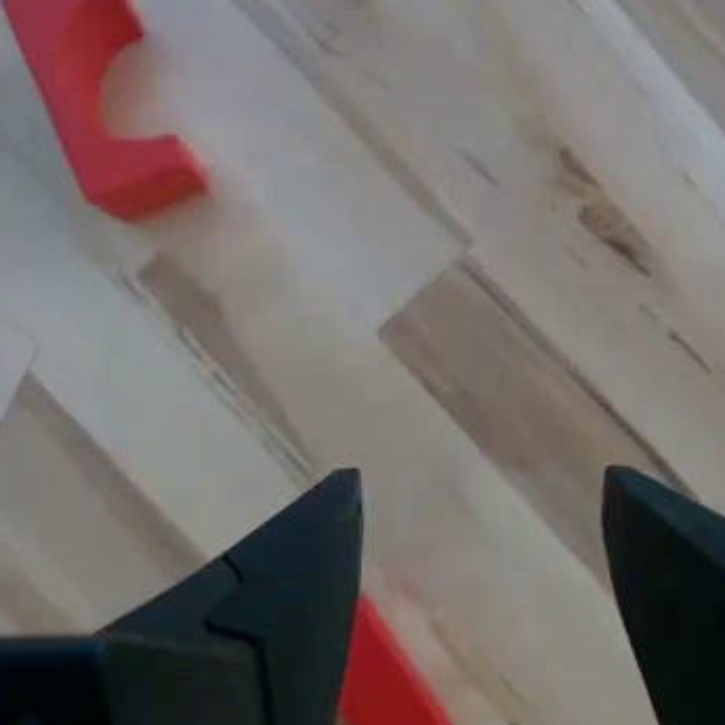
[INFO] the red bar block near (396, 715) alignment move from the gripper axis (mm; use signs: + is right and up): (-20, -117)
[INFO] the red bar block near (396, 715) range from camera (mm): 213
